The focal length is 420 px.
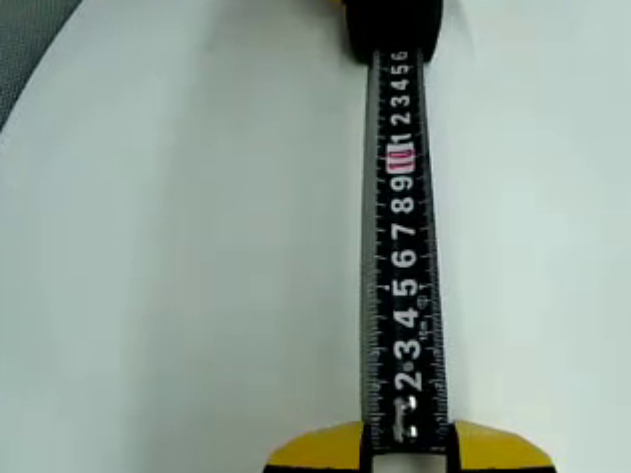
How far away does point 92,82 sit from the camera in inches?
9.47

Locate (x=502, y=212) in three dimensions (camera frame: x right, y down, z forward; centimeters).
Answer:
(7.0, -0.9, 14.8)

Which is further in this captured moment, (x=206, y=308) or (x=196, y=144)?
(x=196, y=144)

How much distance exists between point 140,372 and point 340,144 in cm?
12.4

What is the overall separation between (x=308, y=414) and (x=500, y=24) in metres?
0.210

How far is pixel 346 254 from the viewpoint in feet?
0.504

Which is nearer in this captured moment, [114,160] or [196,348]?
[196,348]

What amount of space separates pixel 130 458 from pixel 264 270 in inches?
3.68

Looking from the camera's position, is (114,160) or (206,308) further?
(114,160)

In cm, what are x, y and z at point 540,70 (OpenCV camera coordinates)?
(10.6, -8.3, 17.4)

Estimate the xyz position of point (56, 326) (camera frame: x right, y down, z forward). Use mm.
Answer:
(-124, 41, 169)

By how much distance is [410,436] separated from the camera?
0.111 meters

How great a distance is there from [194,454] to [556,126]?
198 mm

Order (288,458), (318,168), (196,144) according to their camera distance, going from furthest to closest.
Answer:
(196,144)
(318,168)
(288,458)

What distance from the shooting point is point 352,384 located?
134 millimetres

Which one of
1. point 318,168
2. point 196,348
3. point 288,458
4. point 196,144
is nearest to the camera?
point 288,458

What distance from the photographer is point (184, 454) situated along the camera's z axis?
135 millimetres

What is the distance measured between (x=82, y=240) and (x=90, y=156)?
5.1 cm

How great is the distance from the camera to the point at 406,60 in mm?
172

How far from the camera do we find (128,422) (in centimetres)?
14.4

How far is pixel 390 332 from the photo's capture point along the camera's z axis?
4.94 inches

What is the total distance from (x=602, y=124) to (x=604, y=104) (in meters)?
0.014

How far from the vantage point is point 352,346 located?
0.139m
